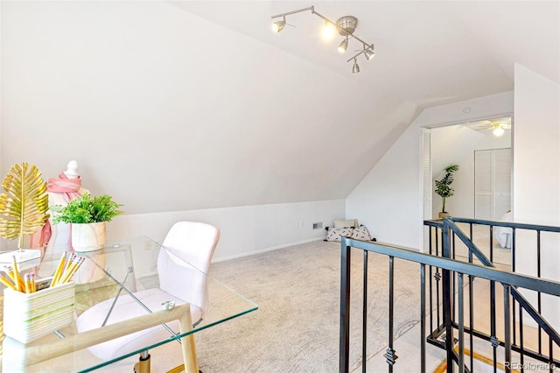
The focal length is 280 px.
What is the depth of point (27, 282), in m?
0.871
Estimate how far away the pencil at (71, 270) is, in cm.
100.3
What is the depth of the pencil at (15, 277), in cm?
89.6
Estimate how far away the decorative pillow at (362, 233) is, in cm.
510.2
